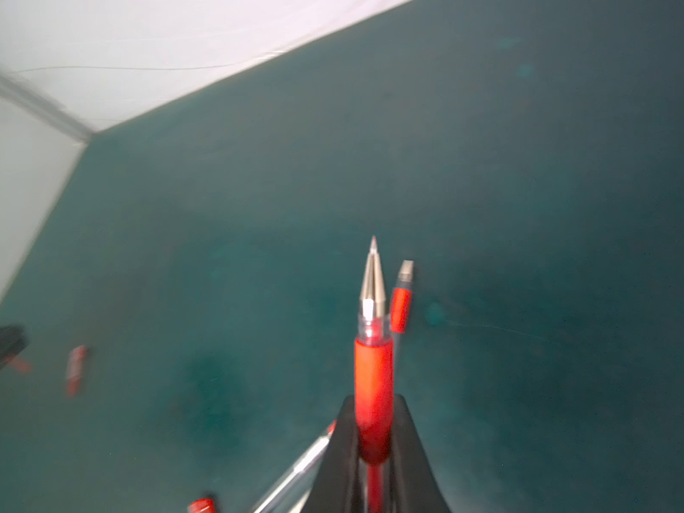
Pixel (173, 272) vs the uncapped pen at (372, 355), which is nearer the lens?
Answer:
uncapped pen at (372, 355)
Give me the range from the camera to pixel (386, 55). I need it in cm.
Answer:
33.8
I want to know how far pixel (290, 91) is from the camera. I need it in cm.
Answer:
39.9
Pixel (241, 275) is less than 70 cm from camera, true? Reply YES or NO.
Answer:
YES
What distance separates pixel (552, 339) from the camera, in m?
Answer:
0.165
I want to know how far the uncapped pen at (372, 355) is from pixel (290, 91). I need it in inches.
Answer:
16.1
